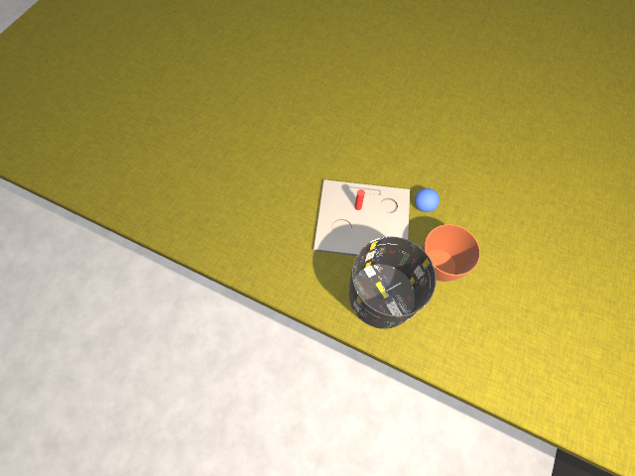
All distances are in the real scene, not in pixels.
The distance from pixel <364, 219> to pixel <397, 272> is 101 mm.
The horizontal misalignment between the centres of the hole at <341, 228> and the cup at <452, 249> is 164 mm.
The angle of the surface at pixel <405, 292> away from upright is 90°.
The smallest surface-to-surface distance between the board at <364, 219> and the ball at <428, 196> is 9 mm.
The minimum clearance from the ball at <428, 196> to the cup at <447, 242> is 53 mm.
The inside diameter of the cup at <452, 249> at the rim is 75 mm.
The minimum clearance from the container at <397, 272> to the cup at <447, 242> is 12 mm.
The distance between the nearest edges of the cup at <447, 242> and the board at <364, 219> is 22 mm.
